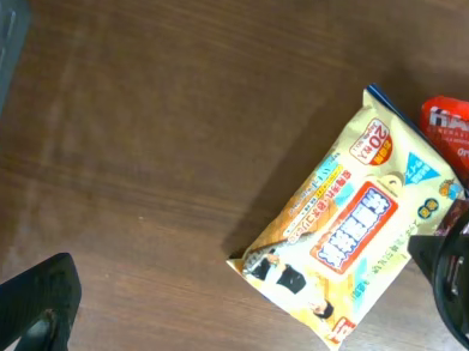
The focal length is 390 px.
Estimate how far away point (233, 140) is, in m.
0.373
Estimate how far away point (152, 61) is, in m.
0.364
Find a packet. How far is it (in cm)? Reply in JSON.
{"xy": [325, 259], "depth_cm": 34.5}
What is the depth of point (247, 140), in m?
0.374
